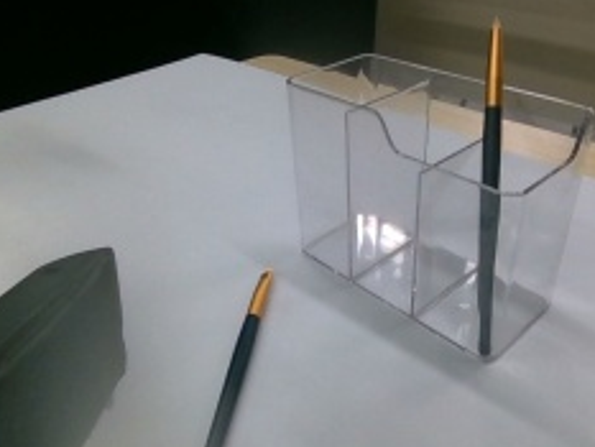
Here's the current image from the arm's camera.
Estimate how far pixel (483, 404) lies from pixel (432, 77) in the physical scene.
15.2 centimeters
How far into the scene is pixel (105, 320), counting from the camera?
7.7 centimeters
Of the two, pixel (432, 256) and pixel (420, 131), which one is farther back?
pixel (420, 131)
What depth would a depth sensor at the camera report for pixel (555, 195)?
20.9 centimeters
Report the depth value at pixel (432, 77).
26.8 centimeters
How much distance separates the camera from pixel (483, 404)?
21.9 centimeters
